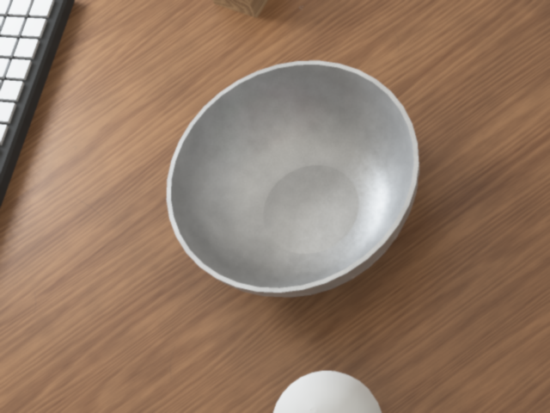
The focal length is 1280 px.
Question: how much further is the bowl at (294, 179) than the spot at (314, 377) from the cam
Roughly is fine. Spell it out.
Answer: one hundred twenty-eight millimetres

Question: Which is further off, the spot at (338, 378) or the spot at (16, 126)?
Answer: the spot at (16, 126)

Question: i need the depth for the spot at (311, 222)
Roughly is fine. Spell it out.
Answer: eight hundred sixty-three millimetres

Question: Let me know the depth of the spot at (318, 236). Roughly is fine. Spell it out.
Answer: eight hundred fifty-seven millimetres

Question: Camera-to-spot at (437, 267) range? Roughly is fine. Spell it out.
Answer: eight hundred twenty-seven millimetres

Question: The bowl at (294, 179) is how far from the spot at (338, 378)? Roughly is fine. Spell it out.
Answer: one hundred seventy-eight millimetres

